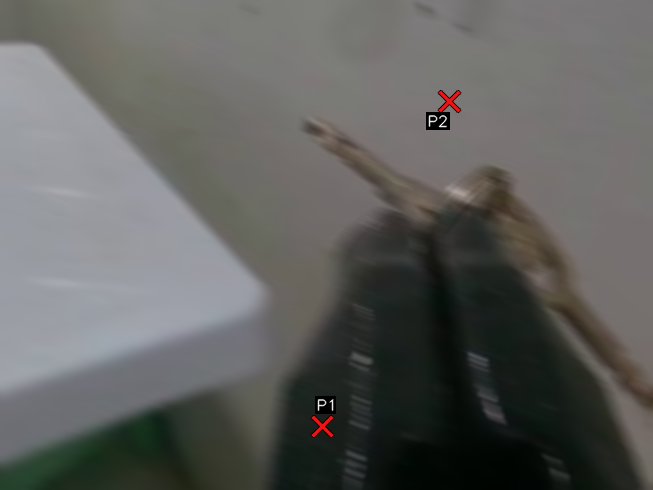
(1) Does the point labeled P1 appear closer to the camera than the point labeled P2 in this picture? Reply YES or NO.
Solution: YES
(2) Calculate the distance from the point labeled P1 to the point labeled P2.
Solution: Approximately 31.3 cm
